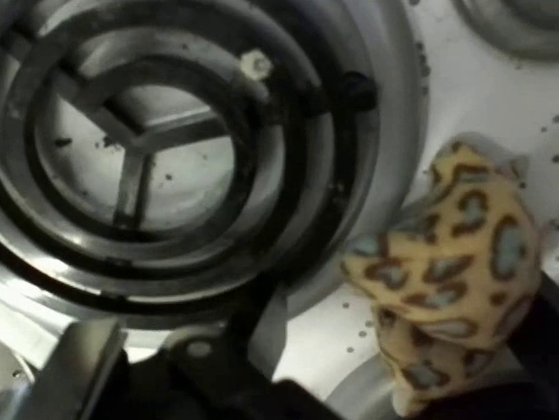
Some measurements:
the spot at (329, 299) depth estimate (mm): 191
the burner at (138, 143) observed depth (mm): 157
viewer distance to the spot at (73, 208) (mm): 165
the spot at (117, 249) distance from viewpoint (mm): 167
